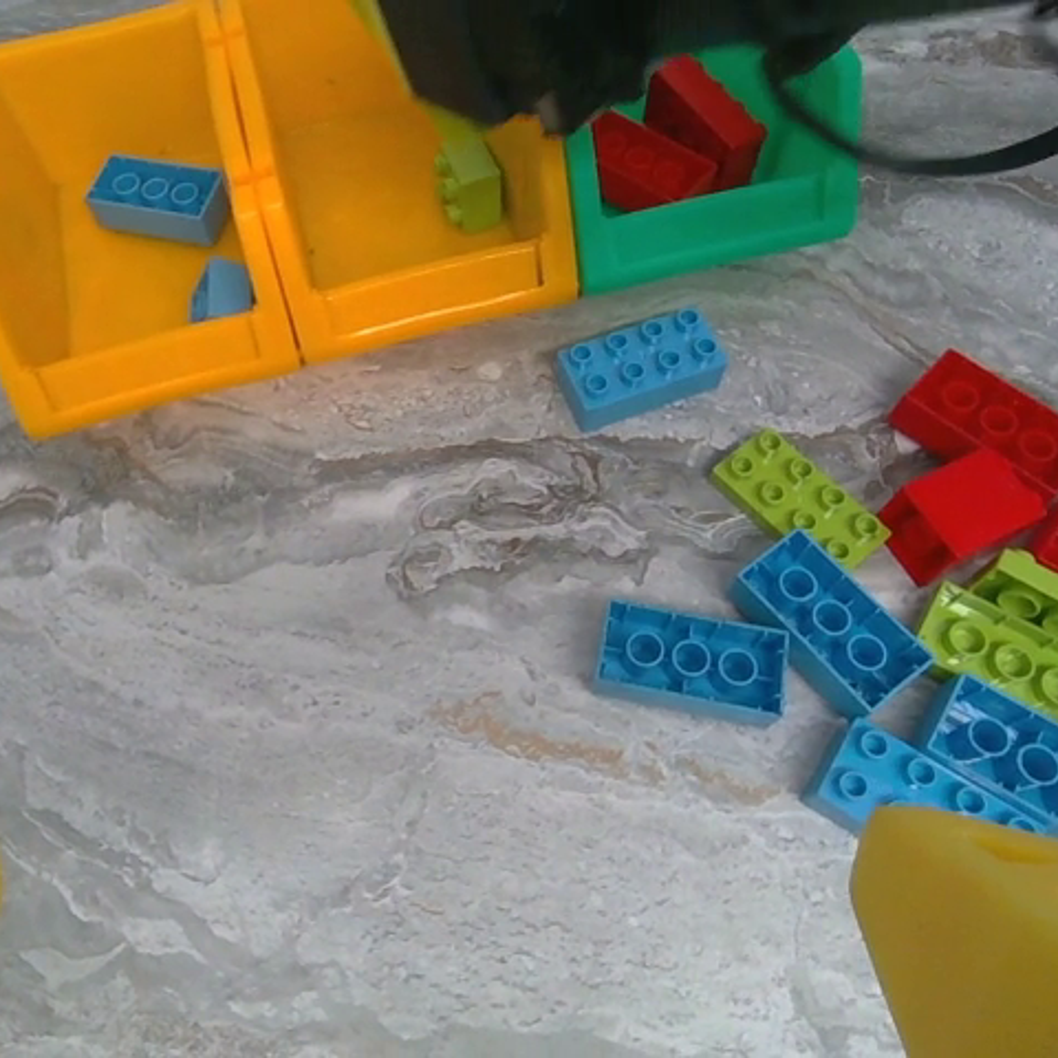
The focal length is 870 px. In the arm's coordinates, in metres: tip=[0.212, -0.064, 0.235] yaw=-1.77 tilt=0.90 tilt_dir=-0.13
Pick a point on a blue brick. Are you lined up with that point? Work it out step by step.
Blue brick: pixel (851, 649)
Going straight down, the gripper lands at: (484, 916)
Error right in the image ≈ 0.134 m
Error up in the image ≈ 0.086 m
Image right, in the arm's axes = (cos(yaw), sin(yaw)) = (cos(-1.77), sin(-1.77)) = (-0.198, -0.980)
Image up, in the arm's axes = (-sin(yaw), cos(yaw)) = (0.980, -0.198)
Move = error right · image right + error up · image up = 0.134 · (-0.198, -0.980) + 0.086 · (0.980, -0.198) = (0.058, -0.148) m
Goal = tip + move = (0.212, -0.064) + (0.058, -0.148) = (0.270, -0.212) m
Distance to move = √(0.058² + (-0.148)²) = 0.159 m
Lined up (within 0.02 m)? 0.159 ≥ 0.02, so no
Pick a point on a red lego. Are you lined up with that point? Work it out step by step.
Red lego: pixel (964, 508)
Going straight down, the gripper lands at: (484, 916)
Error right in the image ≈ 0.176 m
Error up in the image ≈ 0.132 m
Image right, in the arm's axes = (cos(yaw), sin(yaw)) = (cos(-1.77), sin(-1.77)) = (-0.198, -0.980)
Image up, in the arm's axes = (-sin(yaw), cos(yaw)) = (0.980, -0.198)
Move = error right · image right + error up · image up = 0.176 · (-0.198, -0.980) + 0.132 · (0.980, -0.198) = (0.095, -0.199) m
Goal = tip + move = (0.212, -0.064) + (0.095, -0.199) = (0.307, -0.263) m
Distance to move = √(0.095² + (-0.199)²) = 0.221 m
Lined up (within 0.02 m)? 0.221 ≥ 0.02, so no
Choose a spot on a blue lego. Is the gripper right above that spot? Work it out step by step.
Blue lego: pixel (704, 666)
Going straight down, the gripper lands at: (484, 916)
Error right in the image ≈ 0.080 m
Error up in the image ≈ 0.079 m
Image right, in the arm's axes = (cos(yaw), sin(yaw)) = (cos(-1.77), sin(-1.77)) = (-0.198, -0.980)
Image up, in the arm's axes = (-sin(yaw), cos(yaw)) = (0.980, -0.198)
Move = error right · image right + error up · image up = 0.080 · (-0.198, -0.980) + 0.079 · (0.980, -0.198) = (0.062, -0.094) m
Goal = tip + move = (0.212, -0.064) + (0.062, -0.094) = (0.274, -0.158) m
Distance to move = √(0.062² + (-0.094)²) = 0.113 m
Lined up (within 0.02 m)? 0.113 ≥ 0.02, so no
